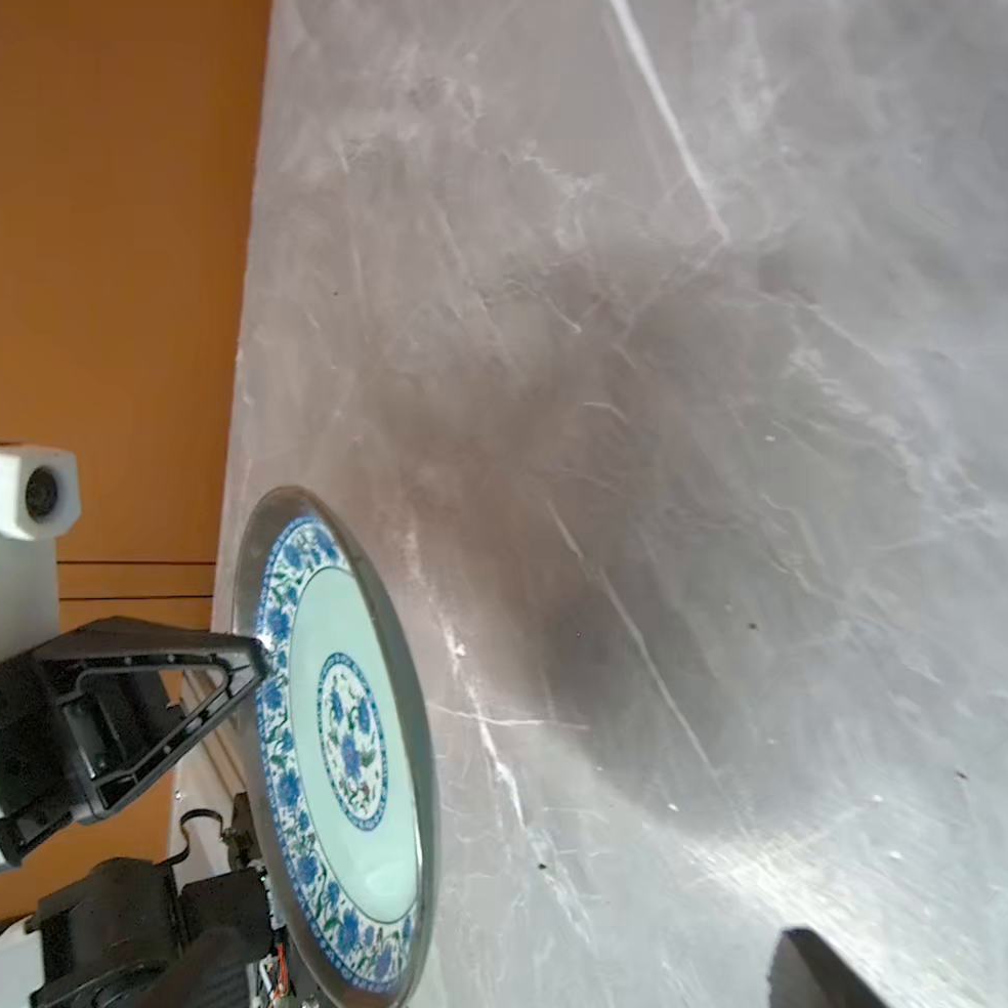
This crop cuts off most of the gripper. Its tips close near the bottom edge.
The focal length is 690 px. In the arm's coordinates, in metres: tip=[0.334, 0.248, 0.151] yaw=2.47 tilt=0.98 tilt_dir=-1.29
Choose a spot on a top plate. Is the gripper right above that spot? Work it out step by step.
Top plate: at (346, 797)
Going straight down, the gripper lands at: (920, 796)
Error right in the image ≈ -0.137 m
Error up in the image ≈ -0.013 m
Image right, in the arm's axes = (cos(yaw), sin(yaw)) = (cos(2.47), sin(2.47)) = (-0.783, 0.622)
Image up, in the arm's axes = (-sin(yaw), cos(yaw)) = (-0.622, -0.783)
Move = error right * image right + error up * image up = -0.137 * (-0.783, 0.622) + (-0.013) * (-0.622, -0.783) = (0.115, -0.075) m
Target = tip + move = (0.334, 0.248) + (0.115, -0.075) = (0.449, 0.173) m
Length of the move = sqrt(0.115^2 + (-0.075)^2) = 0.137 m
Lined up (within 0.02 m)? 0.137 >= 0.02, so no
